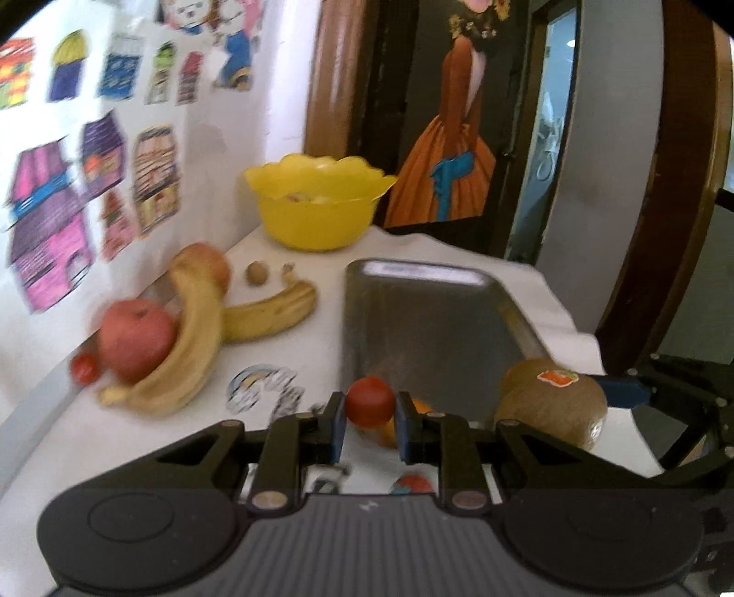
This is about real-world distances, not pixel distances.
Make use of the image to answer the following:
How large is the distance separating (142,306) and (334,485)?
190mm

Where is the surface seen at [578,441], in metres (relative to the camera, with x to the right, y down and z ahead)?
(0.088, 0.052, 0.117)

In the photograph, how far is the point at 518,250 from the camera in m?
2.366

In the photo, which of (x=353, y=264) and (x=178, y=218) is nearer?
(x=178, y=218)

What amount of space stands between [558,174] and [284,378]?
1707 mm

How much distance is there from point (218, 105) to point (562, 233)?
1.508 m

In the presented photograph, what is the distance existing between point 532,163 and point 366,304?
230.6 centimetres

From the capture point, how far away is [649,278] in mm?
710

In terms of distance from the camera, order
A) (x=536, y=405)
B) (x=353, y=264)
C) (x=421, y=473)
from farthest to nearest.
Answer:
(x=353, y=264)
(x=421, y=473)
(x=536, y=405)

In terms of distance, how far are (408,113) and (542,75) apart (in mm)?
1795

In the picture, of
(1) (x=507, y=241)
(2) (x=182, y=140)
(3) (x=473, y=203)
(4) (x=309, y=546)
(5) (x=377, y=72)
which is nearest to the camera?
(4) (x=309, y=546)

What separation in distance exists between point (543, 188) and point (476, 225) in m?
1.259

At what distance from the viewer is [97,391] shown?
0.617 ft

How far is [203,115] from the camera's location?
1.034 feet

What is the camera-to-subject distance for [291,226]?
0.436m

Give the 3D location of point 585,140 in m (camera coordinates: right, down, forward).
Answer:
(0.952, -0.782, 1.124)

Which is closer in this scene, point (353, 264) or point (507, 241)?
point (353, 264)

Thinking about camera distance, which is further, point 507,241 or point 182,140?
point 507,241

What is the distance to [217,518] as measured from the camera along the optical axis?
0.049 metres

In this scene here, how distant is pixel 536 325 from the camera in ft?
1.265

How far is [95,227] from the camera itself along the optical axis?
0.635ft

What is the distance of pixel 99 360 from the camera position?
0.213m

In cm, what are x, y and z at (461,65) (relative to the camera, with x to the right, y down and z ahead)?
(28.2, -77.2, 80.3)
